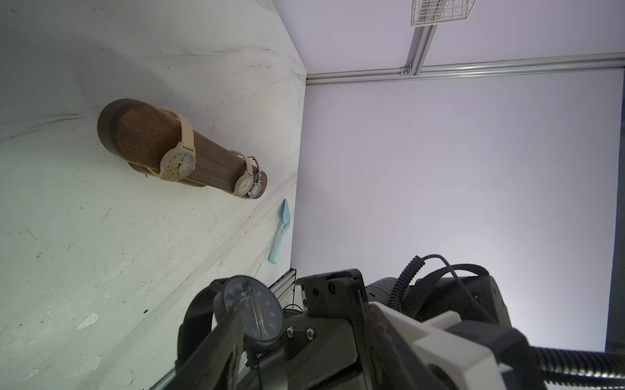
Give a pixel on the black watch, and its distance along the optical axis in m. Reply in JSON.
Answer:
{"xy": [254, 310], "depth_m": 0.116}

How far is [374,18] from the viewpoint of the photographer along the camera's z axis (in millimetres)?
589

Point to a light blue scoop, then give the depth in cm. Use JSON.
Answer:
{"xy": [281, 238], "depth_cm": 66.5}

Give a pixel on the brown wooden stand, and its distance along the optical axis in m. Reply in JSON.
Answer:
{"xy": [151, 141], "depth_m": 0.193}

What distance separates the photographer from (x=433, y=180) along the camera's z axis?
0.766 m

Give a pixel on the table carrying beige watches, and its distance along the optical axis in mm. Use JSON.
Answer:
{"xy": [156, 224], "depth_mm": 293}

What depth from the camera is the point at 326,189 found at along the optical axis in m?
0.866

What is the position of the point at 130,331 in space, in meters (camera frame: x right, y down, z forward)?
(-0.218, 0.162, 0.270)

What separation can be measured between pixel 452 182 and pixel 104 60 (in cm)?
88.6

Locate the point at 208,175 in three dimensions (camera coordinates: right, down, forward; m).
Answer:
(-0.120, -0.020, 0.267)

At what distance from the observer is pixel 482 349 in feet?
0.301

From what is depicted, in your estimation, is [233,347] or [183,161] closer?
[233,347]

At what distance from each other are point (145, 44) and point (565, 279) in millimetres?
1125

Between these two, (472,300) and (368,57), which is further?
(368,57)

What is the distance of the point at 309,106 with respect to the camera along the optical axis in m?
0.900

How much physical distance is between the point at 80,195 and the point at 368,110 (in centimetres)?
82.6

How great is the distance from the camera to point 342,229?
84.3 cm

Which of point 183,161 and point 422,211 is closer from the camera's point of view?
point 183,161

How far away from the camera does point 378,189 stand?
81.4cm

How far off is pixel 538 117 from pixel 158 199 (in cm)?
104.0

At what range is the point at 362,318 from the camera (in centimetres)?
15.5
